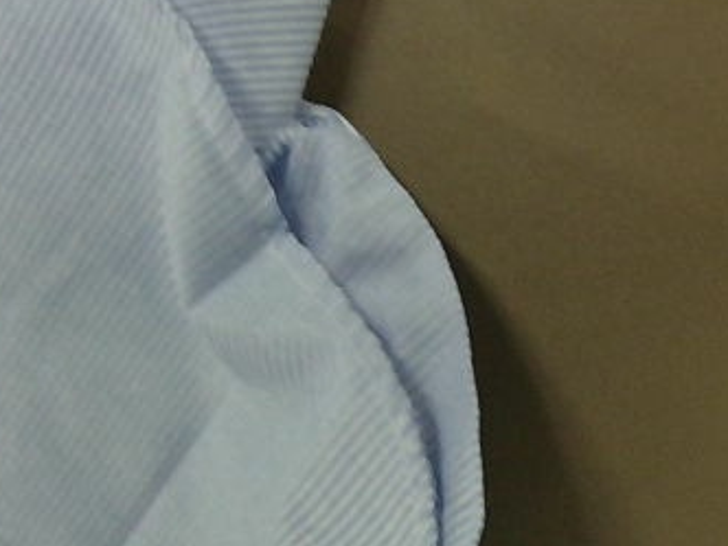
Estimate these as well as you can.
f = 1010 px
(1) Need depth of the spot at (349,200) from the camera. Use meters.
Solution: 0.223 metres
(2) Tell me the distance from the viewpoint to the spot at (498,165). Use meters.
Solution: 0.228 metres
(3) how far the spot at (498,165) from the spot at (507,123)
Use meters.
Solution: 0.009 metres
(4) Determine the distance from the spot at (575,378) to the spot at (632,470). Use meters.
Solution: 0.024 metres
